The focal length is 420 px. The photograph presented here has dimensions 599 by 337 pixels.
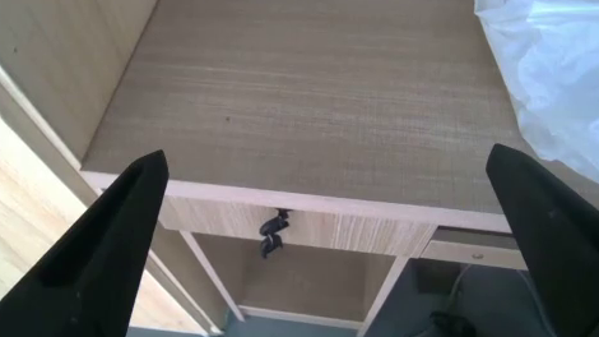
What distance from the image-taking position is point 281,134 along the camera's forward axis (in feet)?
1.19

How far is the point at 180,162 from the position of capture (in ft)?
1.14

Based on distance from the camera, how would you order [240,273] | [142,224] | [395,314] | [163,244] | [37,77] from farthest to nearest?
[395,314] → [240,273] → [163,244] → [37,77] → [142,224]

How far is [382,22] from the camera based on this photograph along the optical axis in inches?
17.50

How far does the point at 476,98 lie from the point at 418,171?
4.01 inches

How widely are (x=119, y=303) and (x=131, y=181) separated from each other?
0.103 ft

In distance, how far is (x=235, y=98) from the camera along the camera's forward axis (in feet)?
1.26

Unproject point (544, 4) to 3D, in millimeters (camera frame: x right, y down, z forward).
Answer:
(171, -114, 300)

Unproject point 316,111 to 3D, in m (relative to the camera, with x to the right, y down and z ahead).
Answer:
(0.014, -0.050, 0.378)

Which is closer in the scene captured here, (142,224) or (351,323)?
(142,224)

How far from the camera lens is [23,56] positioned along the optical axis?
0.894ft

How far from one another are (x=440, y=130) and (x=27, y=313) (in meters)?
0.35

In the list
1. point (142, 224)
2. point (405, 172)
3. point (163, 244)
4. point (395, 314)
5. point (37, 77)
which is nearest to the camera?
point (142, 224)

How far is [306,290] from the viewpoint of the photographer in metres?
0.87

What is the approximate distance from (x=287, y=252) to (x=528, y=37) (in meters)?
0.69

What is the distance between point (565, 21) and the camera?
0.969 feet

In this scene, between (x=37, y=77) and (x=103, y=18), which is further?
(x=103, y=18)

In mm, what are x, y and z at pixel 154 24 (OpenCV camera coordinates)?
(-154, -151, 440)

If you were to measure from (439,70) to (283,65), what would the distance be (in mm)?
149

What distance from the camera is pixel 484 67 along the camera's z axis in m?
0.41

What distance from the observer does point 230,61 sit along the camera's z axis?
1.351ft

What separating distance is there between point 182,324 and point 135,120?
54.3cm
